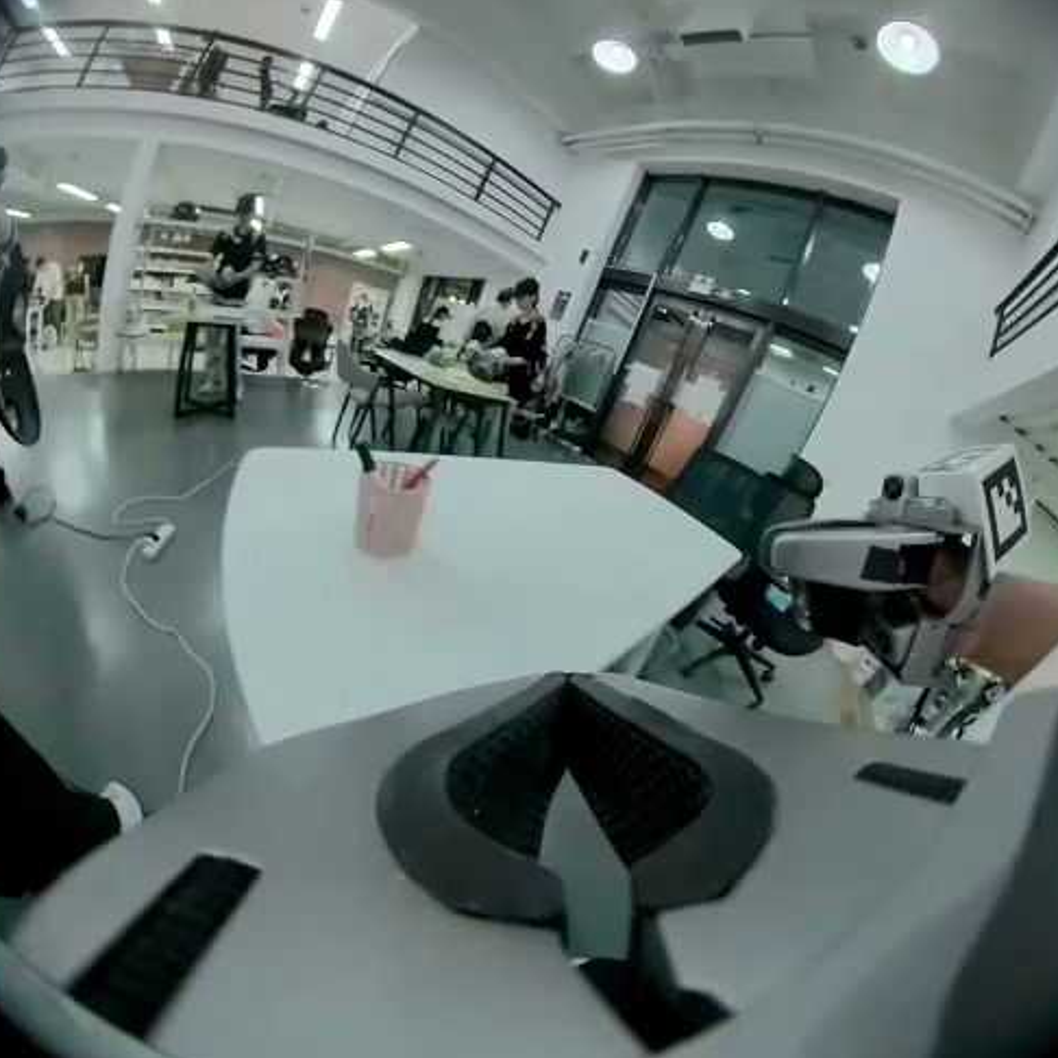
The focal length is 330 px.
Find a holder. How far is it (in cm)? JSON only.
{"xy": [392, 512], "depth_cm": 36.8}
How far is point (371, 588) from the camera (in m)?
0.334
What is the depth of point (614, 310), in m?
4.291
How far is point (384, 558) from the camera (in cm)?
38.7
